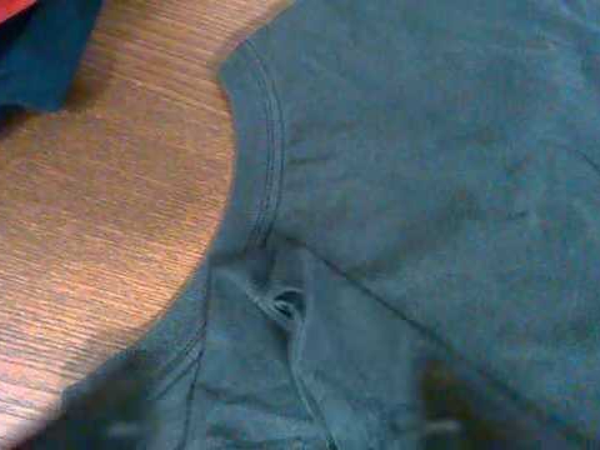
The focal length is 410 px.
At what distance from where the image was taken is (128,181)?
19.8 cm

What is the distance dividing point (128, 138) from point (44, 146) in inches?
1.61

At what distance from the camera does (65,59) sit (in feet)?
0.641

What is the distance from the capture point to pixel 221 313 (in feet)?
0.611

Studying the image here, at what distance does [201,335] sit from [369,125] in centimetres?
13.9

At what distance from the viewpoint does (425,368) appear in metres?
0.189

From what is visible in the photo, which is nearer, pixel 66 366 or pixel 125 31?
pixel 66 366

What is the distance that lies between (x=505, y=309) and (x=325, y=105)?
14.0cm

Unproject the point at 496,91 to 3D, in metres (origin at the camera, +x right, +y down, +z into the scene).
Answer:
(0.114, -0.077, 0.238)

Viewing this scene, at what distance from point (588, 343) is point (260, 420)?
16.3 cm

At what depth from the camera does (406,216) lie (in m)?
0.211

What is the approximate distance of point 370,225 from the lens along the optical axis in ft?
0.680

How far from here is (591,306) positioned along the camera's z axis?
208mm

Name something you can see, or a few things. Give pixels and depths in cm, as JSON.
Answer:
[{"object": "collar", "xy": [260, 163], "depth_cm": 21.0}]

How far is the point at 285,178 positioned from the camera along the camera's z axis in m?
0.209

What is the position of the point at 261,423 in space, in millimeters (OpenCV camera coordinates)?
(-17, 86, 176)

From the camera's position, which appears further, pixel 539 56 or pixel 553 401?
pixel 539 56

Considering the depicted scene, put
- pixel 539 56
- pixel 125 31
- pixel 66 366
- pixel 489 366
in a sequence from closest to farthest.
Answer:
pixel 66 366 → pixel 489 366 → pixel 125 31 → pixel 539 56
